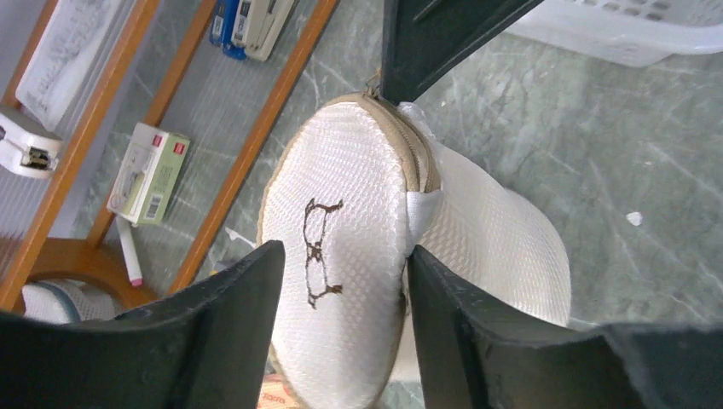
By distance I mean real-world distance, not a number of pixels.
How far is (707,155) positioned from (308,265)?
30.0cm

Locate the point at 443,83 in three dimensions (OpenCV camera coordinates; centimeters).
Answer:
(7.9, -11.7, 34.9)

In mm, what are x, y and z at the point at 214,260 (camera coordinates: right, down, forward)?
(-171, 63, 431)

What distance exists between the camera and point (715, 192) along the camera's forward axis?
0.26 m

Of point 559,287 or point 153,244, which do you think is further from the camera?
point 153,244

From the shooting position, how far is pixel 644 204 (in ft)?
0.90

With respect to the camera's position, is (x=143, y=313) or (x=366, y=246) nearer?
(x=143, y=313)

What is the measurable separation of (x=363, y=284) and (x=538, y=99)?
26.3cm

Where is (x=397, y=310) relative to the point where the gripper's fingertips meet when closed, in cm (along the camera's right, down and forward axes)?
(2.0, 2.0, -1.5)

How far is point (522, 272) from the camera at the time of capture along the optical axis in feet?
0.68

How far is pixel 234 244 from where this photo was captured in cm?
42.3

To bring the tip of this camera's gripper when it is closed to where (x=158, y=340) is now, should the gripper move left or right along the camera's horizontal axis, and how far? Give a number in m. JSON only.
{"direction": "left", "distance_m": 0.026}

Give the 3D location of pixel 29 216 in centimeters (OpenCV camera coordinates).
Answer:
(-29.2, 0.9, 32.1)

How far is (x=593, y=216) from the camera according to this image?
28.7 cm

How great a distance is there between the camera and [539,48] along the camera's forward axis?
319 millimetres

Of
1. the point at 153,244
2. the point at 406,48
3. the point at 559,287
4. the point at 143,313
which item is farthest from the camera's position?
the point at 153,244

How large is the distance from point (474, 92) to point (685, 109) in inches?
6.14

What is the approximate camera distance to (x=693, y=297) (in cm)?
25.7

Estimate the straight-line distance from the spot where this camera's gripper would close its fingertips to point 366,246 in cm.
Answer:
1.5

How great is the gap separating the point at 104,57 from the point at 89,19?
1.85 inches

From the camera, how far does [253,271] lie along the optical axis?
110 mm

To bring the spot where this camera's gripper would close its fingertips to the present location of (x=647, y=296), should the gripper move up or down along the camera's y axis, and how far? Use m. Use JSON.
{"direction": "down", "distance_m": 0.048}

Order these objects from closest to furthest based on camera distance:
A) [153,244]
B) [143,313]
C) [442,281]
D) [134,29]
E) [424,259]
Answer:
1. [143,313]
2. [442,281]
3. [424,259]
4. [134,29]
5. [153,244]

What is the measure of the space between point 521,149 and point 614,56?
9.3 cm

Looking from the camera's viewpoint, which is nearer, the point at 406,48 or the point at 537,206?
the point at 406,48

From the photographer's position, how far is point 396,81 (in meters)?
0.15

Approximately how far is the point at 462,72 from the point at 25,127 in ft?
1.24
